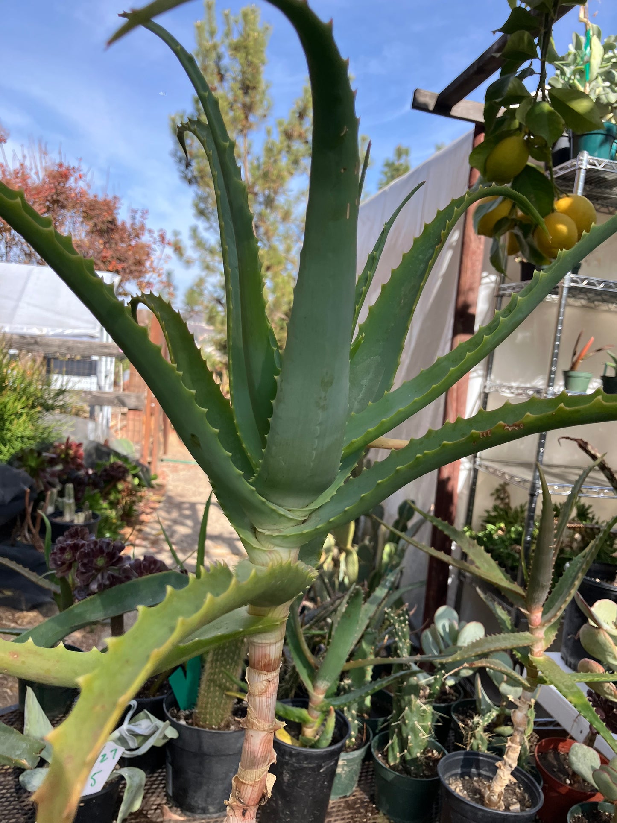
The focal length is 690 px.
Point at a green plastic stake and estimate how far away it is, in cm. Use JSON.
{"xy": [186, 683], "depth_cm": 100.9}
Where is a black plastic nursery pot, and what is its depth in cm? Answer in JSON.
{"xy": [200, 765], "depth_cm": 96.0}
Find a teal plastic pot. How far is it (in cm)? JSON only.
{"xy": [349, 768], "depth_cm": 103.8}
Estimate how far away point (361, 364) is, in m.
0.541
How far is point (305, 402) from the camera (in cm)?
45.5
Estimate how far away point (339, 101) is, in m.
0.401
